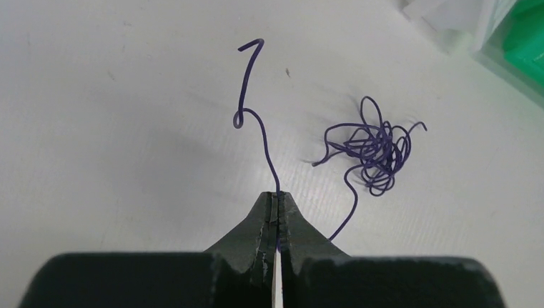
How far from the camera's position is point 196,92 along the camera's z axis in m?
0.248

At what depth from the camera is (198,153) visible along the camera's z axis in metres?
0.250

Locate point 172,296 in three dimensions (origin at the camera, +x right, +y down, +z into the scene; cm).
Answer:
(-1.0, 1.5, 3.1)

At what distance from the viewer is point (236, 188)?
254mm

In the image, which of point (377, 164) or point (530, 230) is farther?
point (530, 230)

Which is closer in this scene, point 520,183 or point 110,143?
point 110,143

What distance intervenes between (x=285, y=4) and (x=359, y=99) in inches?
3.87

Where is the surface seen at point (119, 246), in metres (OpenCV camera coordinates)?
(-0.121, 0.073, 0.246)

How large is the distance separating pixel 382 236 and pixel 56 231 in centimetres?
26.4

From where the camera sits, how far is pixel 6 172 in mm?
236

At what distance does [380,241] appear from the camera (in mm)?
270

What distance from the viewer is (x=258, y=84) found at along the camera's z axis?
0.830 feet

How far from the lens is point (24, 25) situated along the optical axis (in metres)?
0.233

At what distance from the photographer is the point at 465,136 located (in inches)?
10.91

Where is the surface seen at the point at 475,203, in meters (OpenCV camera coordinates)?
(0.189, 0.046, 0.281)

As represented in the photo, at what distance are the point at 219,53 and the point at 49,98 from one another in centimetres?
13.1

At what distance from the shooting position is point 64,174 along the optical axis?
9.46 inches

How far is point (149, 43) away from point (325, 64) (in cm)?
14.0

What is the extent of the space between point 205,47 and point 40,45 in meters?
0.120

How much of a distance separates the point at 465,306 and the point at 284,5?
0.857 ft
